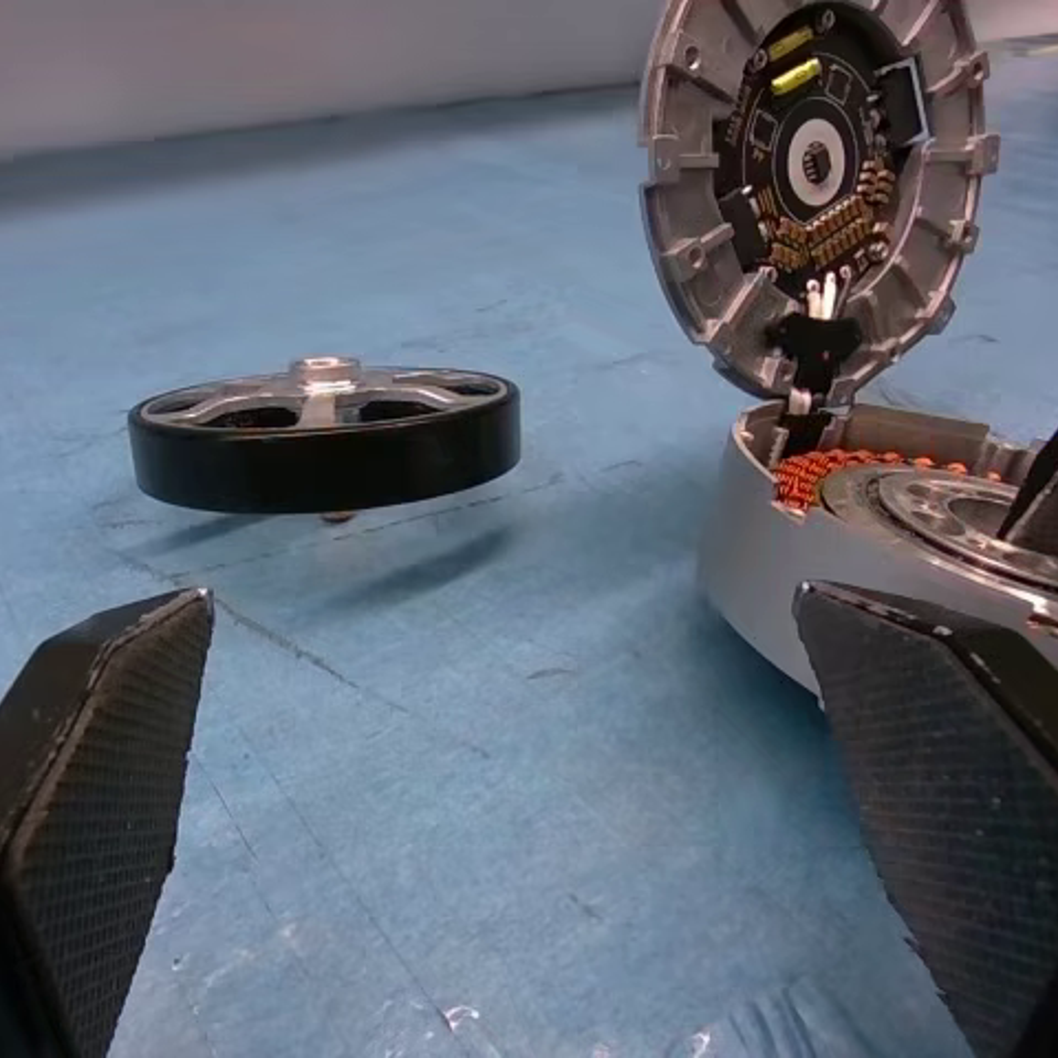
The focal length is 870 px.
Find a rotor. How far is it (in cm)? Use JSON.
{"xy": [322, 439], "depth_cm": 16.3}
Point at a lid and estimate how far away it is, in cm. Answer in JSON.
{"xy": [814, 164], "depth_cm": 16.1}
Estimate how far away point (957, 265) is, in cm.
17.1
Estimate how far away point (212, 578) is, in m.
0.19
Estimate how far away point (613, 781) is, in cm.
14.3
